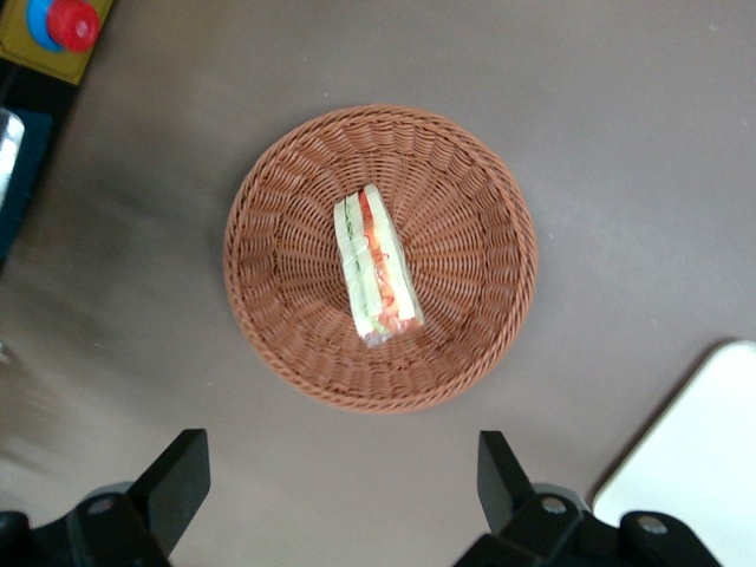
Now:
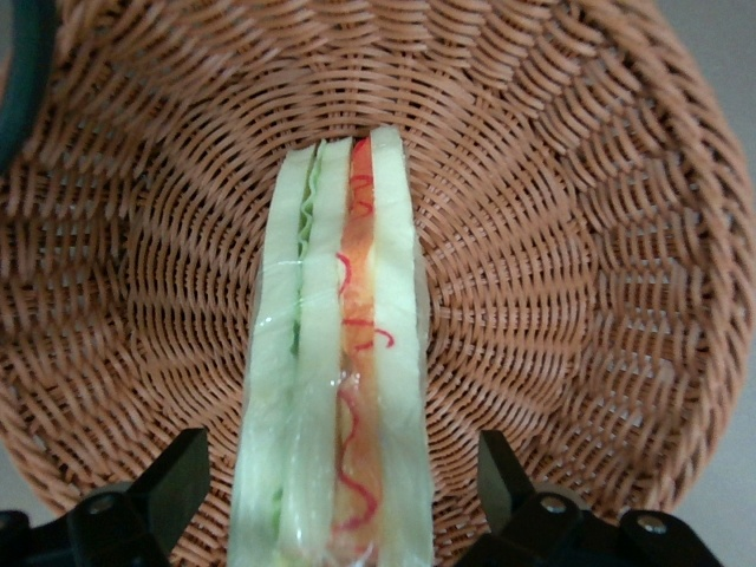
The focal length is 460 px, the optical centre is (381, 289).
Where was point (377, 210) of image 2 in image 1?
[373, 217]
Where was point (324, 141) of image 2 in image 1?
[347, 196]
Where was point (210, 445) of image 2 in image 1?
[333, 344]
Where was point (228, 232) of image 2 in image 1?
[317, 244]
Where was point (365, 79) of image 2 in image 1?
[356, 166]
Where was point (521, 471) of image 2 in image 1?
on the gripper
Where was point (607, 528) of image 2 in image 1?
on the gripper
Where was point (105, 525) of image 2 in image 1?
on the gripper
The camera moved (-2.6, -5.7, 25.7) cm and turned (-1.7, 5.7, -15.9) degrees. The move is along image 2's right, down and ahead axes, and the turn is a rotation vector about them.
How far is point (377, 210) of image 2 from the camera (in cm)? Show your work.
In image 1: (373, 217)
Lens distortion: small
Without the rotation = (373, 217) rotated by (1.7, -5.7, 15.9) degrees = (350, 197)
Shift in x = 350 - 377 = -27 px
Pixels from centre = 350 - 381 = -31 px
Depth = (focal length · move right - pixels from centre · move ahead) / shift = (460 · (-2.6) - (-31) · 25.7) / (-27) = (-1196 - (-796.7)) / (-27) = -399.3 / (-27) = 14.8 cm
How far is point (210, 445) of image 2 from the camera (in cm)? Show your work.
In image 1: (333, 344)
Lens distortion: small
Without the rotation = (333, 344) rotated by (1.7, -5.7, 15.9) degrees = (275, 309)
Shift in y = 309 - 445 = -136 px
Pixels from centre = 309 - 289 = 20 px
Depth = (focal length · move down - pixels from centre · move ahead) / shift = (460 · (-5.7) - 20 · 25.7) / (-136) = (-2622 - 514) / (-136) = -3136 / (-136) = 23.1 cm
